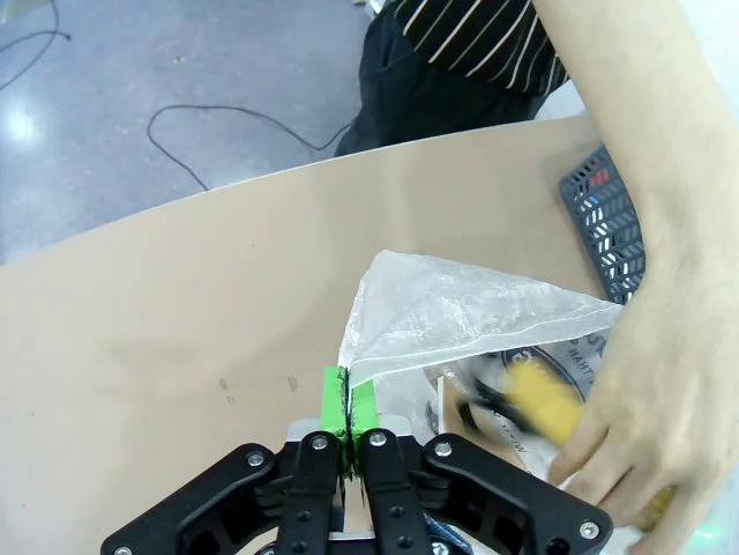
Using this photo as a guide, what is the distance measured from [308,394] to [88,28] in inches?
78.21

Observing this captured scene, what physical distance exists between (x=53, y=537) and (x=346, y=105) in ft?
5.081

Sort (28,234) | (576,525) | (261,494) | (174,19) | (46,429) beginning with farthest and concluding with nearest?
1. (174,19)
2. (28,234)
3. (46,429)
4. (261,494)
5. (576,525)

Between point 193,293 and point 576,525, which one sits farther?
point 193,293

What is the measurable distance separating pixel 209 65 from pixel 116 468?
5.103 ft

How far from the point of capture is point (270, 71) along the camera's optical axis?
1.413 m

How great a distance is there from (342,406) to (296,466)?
3.5cm

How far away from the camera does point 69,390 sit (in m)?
0.286

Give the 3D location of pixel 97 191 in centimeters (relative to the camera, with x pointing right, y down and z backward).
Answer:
(-95.5, -36.4, -116.9)

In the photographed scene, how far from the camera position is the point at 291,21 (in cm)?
148.9

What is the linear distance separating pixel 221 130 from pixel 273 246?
119.1 cm

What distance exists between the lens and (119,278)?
0.318m

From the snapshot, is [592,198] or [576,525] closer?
[576,525]

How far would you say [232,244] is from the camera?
0.353m

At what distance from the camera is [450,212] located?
42.0 centimetres

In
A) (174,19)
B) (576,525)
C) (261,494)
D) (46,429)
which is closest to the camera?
(576,525)

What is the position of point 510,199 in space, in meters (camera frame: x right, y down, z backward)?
(0.118, -0.088, -0.350)

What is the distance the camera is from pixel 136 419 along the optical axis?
300 millimetres

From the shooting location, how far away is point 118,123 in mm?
1223

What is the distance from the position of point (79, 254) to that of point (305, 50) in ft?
4.963

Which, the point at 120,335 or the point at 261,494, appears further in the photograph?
the point at 120,335

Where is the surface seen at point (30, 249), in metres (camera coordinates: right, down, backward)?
(-1.190, -0.168, -1.073)

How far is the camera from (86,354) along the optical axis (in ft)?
0.975
